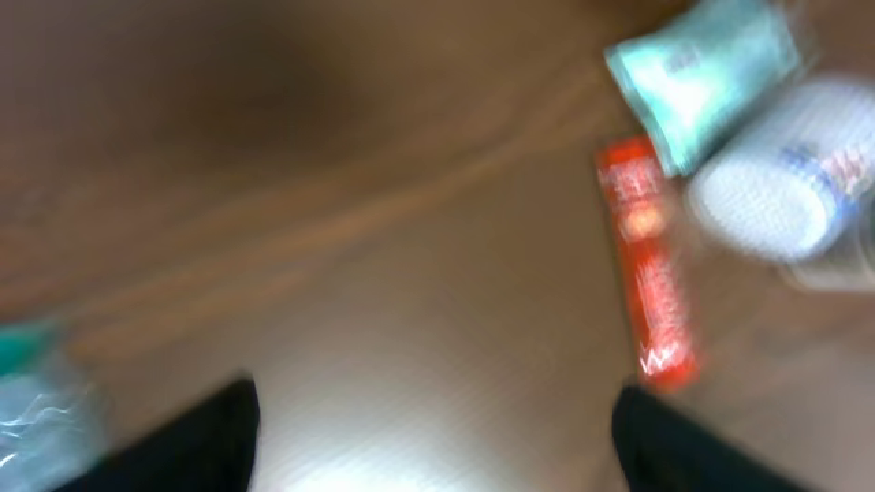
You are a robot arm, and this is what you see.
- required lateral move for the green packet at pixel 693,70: Right
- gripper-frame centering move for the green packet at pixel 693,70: 15.7 centimetres to the right, 5.0 centimetres up
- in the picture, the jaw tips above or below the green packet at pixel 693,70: Below
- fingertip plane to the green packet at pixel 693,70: 22.3 centimetres
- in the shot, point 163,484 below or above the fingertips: Below
